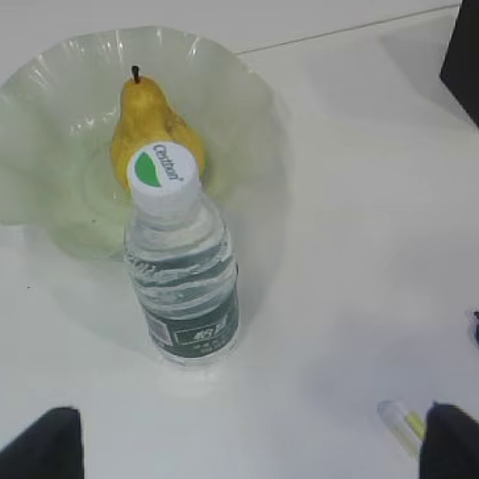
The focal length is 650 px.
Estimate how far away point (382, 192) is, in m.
0.50
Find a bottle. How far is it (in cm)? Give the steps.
Pixel: (178, 244)
Edge pixels: (128, 271), (230, 236)
Apparent size = √((230 − 128)² + (271 − 236)²) = 108 px
True size ≈ 5.6 cm
Distance from the camera = focal length × true size / apparent size = 650 × 5.6 / 108 = 33.7 cm
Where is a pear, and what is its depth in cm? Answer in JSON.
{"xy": [149, 120], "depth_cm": 44.2}
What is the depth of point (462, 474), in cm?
10.0
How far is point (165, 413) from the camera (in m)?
0.41
